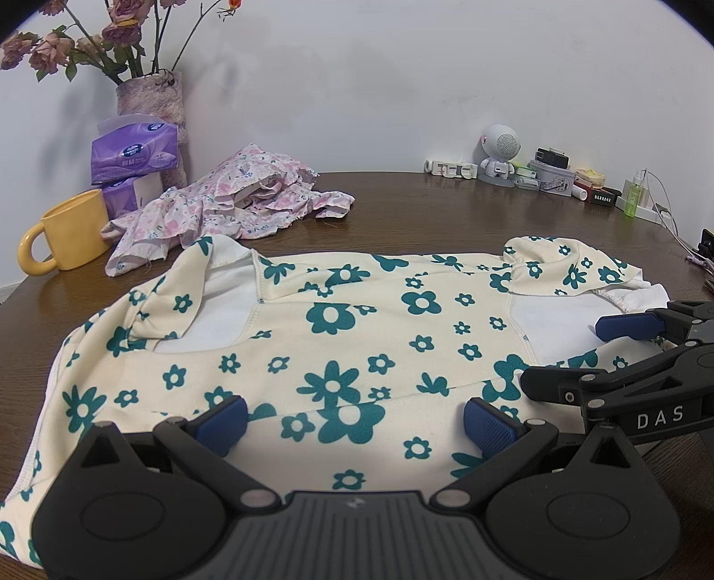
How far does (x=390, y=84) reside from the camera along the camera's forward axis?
52.8cm

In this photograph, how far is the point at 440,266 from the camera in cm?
26.4

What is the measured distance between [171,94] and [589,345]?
0.664 m

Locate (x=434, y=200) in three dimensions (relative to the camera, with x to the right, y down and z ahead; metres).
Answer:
(0.117, -0.186, 0.469)

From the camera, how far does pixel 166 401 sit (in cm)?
15.3

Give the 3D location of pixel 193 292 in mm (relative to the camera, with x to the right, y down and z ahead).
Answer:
(-115, -22, 214)

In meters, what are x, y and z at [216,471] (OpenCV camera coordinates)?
(-0.033, 0.035, 0.069)

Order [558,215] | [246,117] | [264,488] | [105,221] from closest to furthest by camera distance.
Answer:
[264,488], [105,221], [558,215], [246,117]

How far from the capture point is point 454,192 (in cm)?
51.9

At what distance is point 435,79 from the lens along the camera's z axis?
0.526m

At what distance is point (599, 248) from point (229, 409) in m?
0.491

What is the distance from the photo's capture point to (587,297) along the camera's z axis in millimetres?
256

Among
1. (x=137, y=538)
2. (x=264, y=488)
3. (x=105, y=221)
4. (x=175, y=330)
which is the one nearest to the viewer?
(x=137, y=538)

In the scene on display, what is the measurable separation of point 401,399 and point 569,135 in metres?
0.851

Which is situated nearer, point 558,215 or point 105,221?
point 105,221

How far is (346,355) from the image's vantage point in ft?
0.623

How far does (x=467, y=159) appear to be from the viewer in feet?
2.098

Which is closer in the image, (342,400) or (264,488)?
(264,488)

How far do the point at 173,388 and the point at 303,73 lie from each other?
2.004 ft

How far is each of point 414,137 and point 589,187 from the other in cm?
44.6

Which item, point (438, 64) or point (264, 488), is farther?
point (438, 64)

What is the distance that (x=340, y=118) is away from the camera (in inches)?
22.13

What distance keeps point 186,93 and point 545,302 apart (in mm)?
689
